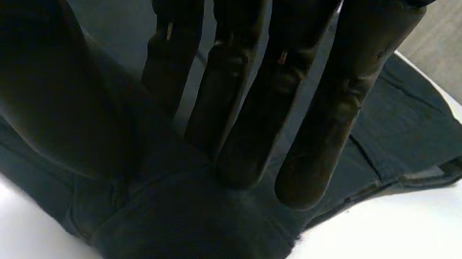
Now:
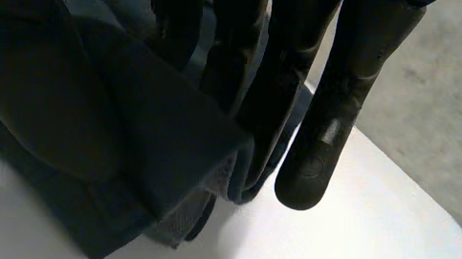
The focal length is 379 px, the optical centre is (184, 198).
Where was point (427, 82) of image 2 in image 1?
out of view
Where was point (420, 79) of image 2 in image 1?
out of view
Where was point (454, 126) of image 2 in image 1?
out of view
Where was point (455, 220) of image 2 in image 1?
out of view
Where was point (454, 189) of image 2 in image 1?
out of view
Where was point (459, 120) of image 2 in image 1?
out of view
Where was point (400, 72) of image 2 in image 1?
out of view
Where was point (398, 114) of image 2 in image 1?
out of view
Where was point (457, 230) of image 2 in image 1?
out of view
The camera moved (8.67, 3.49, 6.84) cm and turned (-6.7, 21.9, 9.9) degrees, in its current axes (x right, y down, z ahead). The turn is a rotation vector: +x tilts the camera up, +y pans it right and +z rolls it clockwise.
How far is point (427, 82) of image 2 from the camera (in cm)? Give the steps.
Match in image 1: out of view, so can't triangulate
Depth by eye ~ 55.6 cm
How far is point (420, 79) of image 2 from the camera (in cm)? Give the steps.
Match in image 1: out of view, so can't triangulate
Depth by eye ~ 55.9 cm
